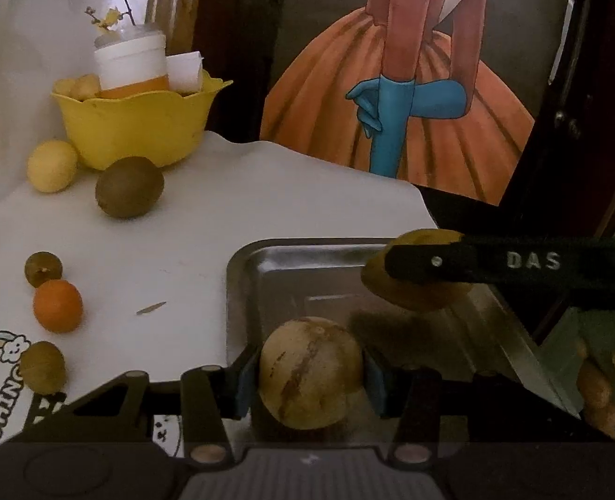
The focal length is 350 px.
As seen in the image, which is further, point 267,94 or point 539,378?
point 267,94

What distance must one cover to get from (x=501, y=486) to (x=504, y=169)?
0.83 meters

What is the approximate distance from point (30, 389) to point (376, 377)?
178mm

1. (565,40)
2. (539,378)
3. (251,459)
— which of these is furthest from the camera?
(565,40)

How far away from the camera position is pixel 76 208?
27.6 cm

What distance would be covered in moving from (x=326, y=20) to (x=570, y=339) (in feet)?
2.76

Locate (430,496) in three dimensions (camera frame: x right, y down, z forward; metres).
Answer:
(0.020, 0.040, 0.044)

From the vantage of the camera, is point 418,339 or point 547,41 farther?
point 547,41

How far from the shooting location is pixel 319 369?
0.12 metres

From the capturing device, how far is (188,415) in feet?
0.23

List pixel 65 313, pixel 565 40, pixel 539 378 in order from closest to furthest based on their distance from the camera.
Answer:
1. pixel 65 313
2. pixel 539 378
3. pixel 565 40

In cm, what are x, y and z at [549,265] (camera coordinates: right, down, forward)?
(8.8, 0.5, 10.4)

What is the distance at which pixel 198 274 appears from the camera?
24.0cm

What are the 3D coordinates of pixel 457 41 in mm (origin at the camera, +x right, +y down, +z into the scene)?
(299, -423, 561)

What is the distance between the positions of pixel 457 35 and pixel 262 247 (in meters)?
0.62

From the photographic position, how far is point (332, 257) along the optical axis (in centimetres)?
27.2

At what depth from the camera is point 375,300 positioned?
246 millimetres

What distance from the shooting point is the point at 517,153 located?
2.260 feet

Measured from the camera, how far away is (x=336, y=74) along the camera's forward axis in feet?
2.04

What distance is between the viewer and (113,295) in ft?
0.67

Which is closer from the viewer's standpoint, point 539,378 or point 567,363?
point 539,378

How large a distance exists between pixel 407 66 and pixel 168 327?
64.4 centimetres

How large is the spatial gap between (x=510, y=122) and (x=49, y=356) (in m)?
0.85
